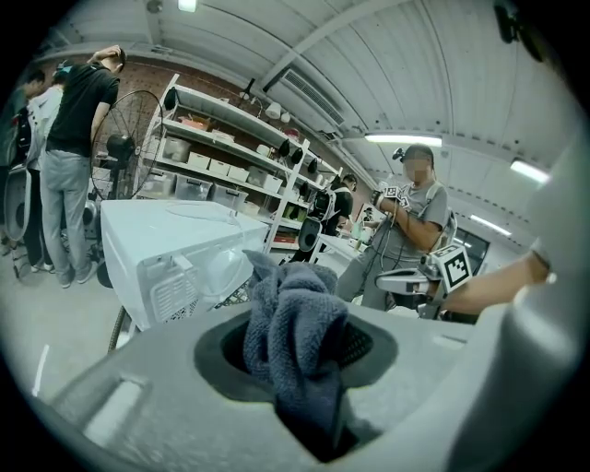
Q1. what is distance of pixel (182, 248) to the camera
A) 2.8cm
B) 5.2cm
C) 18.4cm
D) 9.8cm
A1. C

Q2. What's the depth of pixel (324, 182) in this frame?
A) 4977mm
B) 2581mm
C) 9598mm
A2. B

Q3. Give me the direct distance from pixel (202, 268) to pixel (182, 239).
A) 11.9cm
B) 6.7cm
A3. B

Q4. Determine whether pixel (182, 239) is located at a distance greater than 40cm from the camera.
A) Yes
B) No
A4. B

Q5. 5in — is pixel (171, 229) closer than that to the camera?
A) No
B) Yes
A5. A

